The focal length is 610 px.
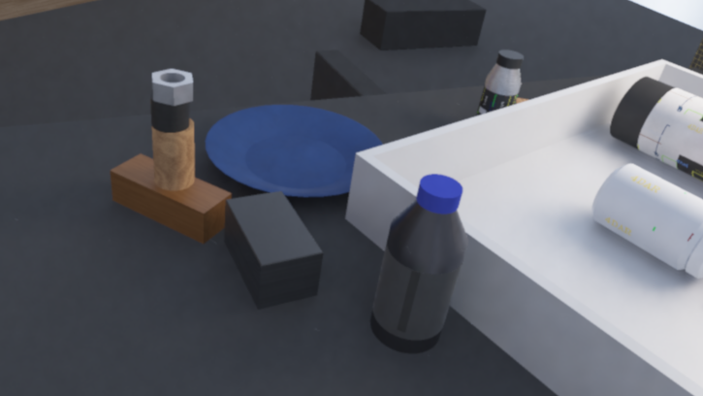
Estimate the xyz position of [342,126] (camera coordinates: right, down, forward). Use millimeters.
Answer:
(-11, -85, 731)

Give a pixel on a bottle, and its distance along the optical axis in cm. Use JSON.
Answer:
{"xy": [501, 82], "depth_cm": 74.7}

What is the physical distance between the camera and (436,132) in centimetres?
62.3

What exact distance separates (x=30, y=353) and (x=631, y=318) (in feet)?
1.57

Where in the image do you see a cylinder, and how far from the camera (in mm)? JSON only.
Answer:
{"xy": [174, 158], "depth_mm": 530}

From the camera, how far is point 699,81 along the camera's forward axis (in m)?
0.88

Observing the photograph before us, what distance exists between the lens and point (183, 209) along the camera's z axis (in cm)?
53.7

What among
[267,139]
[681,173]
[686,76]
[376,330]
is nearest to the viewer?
[376,330]

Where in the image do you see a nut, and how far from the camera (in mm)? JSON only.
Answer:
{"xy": [171, 90], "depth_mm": 493}

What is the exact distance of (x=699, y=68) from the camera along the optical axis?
1.15m

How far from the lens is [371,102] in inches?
33.03

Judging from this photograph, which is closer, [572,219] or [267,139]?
[572,219]

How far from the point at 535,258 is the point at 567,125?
0.912 feet

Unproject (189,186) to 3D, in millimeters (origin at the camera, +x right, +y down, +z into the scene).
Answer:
(-148, -10, 557)

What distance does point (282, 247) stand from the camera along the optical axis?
0.48 m

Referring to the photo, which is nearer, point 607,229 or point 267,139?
point 607,229

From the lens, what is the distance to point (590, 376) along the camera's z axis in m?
0.43

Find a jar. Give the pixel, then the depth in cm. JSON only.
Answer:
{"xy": [664, 219], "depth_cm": 58.3}

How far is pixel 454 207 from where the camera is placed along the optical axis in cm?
41.7

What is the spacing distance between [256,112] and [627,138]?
0.47 m

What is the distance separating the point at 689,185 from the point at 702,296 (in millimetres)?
224
